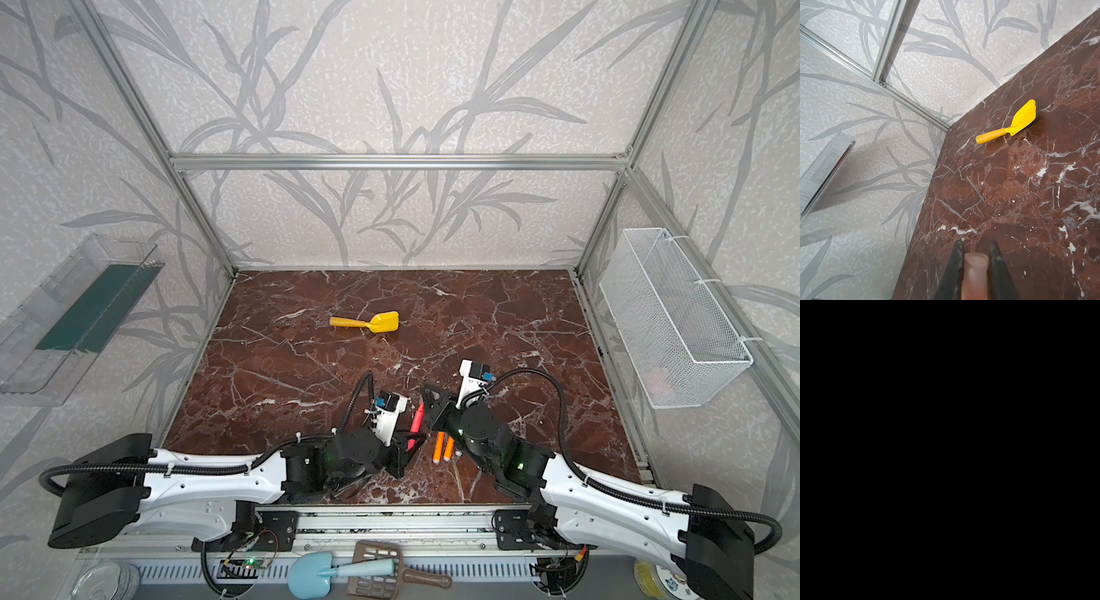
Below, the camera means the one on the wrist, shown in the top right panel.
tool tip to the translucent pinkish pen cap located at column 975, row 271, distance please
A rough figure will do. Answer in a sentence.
From the fingertips, the distance to the translucent pinkish pen cap located at column 975, row 271 comes to 0.01 m.
